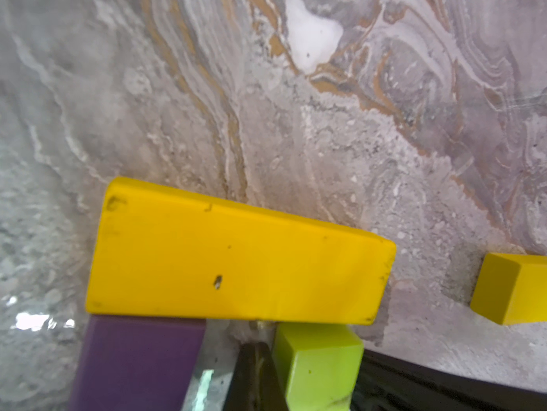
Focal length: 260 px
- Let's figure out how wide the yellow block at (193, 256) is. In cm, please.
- Probably around 3.0 centimetres.
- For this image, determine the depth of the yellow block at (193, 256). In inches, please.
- Approximately 2.6 inches.
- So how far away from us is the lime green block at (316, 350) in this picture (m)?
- That's 0.088 metres.
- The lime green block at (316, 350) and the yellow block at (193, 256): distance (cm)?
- approx 5.3 centimetres
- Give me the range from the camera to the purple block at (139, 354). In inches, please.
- I'd estimate 2.6 inches.
